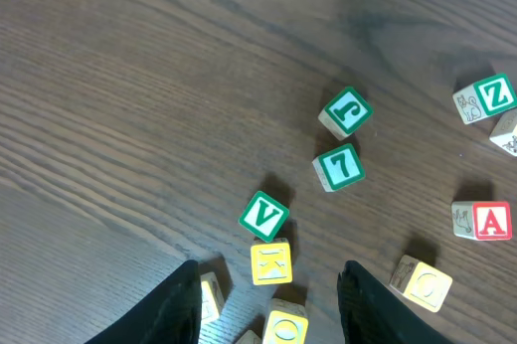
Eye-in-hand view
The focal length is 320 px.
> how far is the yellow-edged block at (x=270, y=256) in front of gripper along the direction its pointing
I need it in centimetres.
12.1
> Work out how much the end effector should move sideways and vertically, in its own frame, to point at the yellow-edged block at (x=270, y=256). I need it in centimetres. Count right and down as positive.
[0.3, 9.9]
